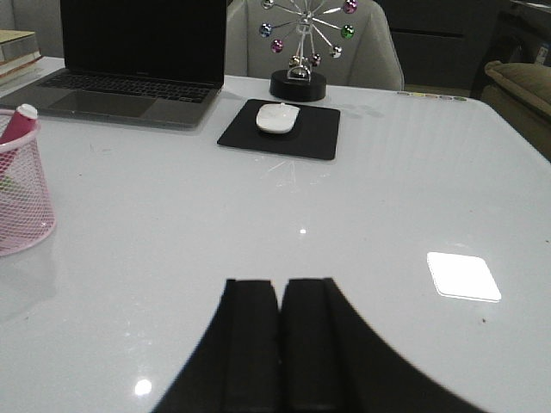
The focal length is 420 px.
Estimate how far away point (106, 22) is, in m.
0.77
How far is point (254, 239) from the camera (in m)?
0.41
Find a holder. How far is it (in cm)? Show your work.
Position in the image: (19, 194)
Edges: (27, 133), (27, 247)
Span in pixels = 247 - 133 = 114 px
Real span ≈ 10.0 cm
Depth = focal length * real span / span in pixels = 420 * 10.0 / 114 = 36.8 cm
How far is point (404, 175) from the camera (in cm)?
54.3
